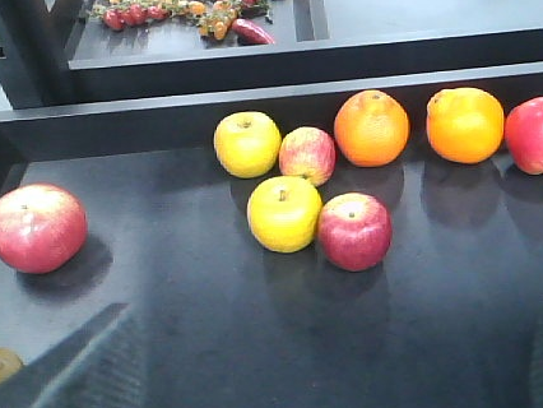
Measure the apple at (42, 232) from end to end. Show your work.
Real span ≈ 9.0 cm
Opposite edges: (5, 195), (69, 259)
Span in pixels = √((69 - 5)² + (259 - 195)²) = 91 px
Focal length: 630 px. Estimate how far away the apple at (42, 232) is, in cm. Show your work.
Depth = focal length · real span / span in pixels = 630 · 9.0 / 91 = 62.3 cm
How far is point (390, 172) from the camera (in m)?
0.77
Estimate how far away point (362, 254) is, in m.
0.62
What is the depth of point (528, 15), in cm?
102.9
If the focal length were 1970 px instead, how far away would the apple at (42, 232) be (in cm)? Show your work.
Depth = focal length · real span / span in pixels = 1970 · 9.0 / 91 = 194.8 cm
